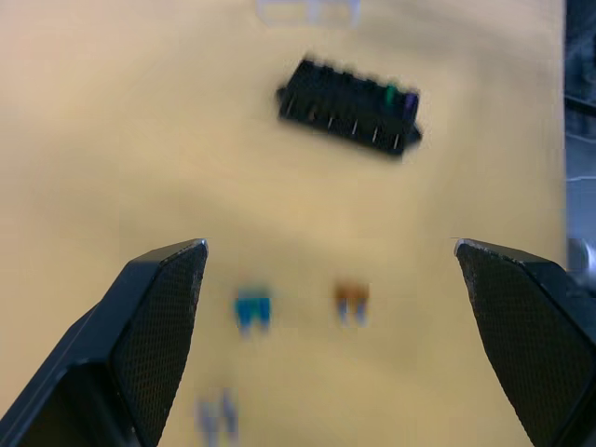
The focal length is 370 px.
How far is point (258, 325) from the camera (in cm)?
18.6
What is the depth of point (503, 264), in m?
0.08
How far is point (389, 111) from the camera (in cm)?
24.4
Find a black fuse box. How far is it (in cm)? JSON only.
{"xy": [371, 114], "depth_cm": 24.4}
